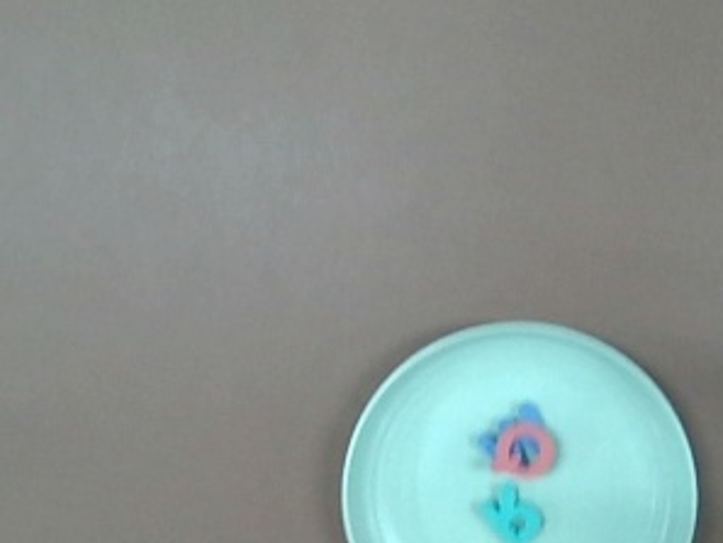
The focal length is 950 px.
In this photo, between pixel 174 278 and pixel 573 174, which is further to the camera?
pixel 174 278

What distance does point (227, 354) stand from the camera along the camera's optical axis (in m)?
0.565

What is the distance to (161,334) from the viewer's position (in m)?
0.570

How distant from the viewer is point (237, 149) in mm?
562

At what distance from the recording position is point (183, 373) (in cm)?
56.9

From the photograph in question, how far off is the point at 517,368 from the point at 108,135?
0.273m

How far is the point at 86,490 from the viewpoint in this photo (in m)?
0.579

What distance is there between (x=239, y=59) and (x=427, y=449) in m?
0.247

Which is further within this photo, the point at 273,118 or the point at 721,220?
the point at 273,118

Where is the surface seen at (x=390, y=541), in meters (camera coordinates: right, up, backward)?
(0.017, -0.159, -0.541)

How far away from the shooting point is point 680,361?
52.6cm

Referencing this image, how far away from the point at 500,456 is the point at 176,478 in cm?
19.6

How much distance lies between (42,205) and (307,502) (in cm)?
23.5

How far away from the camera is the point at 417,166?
1.795 ft

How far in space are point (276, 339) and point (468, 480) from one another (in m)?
0.140

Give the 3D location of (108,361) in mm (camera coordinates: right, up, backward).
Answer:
(-151, -55, -575)

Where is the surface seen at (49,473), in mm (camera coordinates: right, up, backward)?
(-190, -125, -582)

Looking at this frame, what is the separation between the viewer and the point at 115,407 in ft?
1.887

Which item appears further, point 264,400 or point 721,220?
point 264,400

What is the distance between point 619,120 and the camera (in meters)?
0.530

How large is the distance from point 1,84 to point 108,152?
0.244ft
